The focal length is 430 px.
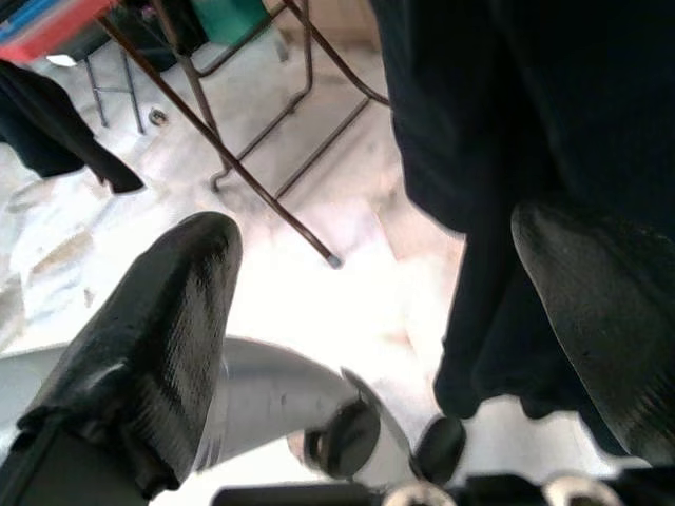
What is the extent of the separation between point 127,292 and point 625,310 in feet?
0.26

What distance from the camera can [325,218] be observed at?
1058 millimetres

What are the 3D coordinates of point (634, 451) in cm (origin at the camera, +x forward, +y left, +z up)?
(7.1, -4.9, -3.4)

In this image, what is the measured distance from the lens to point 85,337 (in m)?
0.06

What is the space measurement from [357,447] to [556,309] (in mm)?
383

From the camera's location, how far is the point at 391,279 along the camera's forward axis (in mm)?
906

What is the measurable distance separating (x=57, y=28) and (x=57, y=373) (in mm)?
516

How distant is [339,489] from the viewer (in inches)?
2.69

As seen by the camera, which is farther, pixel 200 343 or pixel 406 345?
pixel 406 345

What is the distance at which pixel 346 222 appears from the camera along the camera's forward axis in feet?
3.38

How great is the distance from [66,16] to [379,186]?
723 mm

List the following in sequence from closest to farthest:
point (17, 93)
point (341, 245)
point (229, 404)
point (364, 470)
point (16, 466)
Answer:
point (16, 466)
point (229, 404)
point (364, 470)
point (17, 93)
point (341, 245)

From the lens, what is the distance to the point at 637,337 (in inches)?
2.59

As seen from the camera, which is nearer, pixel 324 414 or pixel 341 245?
pixel 324 414

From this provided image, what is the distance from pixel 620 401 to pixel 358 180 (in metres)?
1.03

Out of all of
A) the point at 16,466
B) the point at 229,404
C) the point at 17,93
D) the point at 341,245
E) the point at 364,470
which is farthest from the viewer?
the point at 341,245

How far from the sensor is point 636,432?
0.228 ft

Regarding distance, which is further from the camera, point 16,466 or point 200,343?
point 200,343

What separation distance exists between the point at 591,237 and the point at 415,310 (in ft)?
2.59

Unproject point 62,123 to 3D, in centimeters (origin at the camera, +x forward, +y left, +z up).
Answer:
(68.5, 45.0, 20.0)

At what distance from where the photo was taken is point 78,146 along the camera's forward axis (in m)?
0.71

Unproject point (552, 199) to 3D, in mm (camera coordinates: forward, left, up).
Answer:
(90, -45, 10)

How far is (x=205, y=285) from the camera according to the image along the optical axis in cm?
7.4
